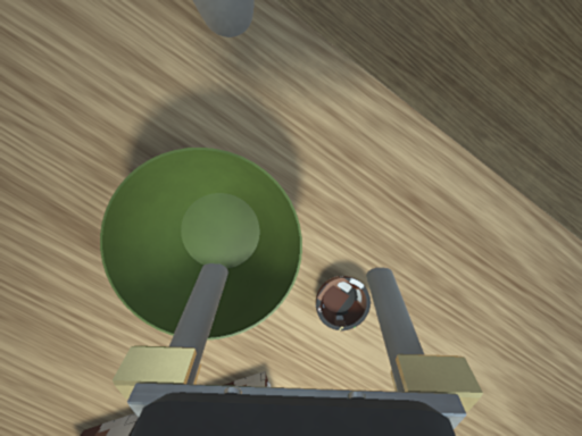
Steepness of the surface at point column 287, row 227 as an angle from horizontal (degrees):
67°
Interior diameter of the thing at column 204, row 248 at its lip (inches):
6.2 inches
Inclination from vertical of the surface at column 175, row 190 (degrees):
31°
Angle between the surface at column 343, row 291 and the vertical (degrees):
90°
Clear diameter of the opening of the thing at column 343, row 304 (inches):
2.1 inches
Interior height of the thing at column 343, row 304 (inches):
0.8 inches
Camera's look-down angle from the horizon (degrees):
81°
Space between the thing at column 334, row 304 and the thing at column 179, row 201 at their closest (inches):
2.3 inches
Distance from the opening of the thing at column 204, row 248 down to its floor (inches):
2.9 inches
